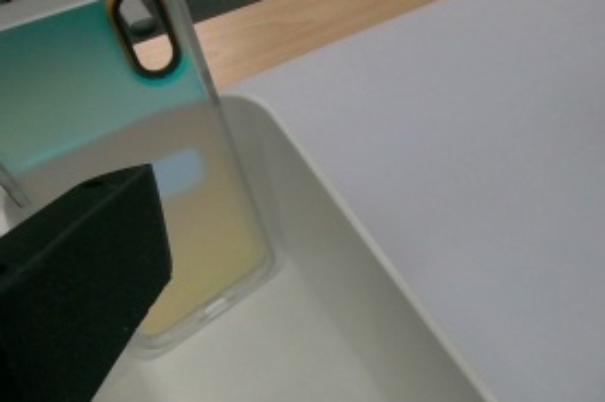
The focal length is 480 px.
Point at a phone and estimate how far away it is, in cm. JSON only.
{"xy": [64, 75], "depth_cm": 14.4}
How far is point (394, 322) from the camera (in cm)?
16.6
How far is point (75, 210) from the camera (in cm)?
6.9
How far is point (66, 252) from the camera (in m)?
0.063
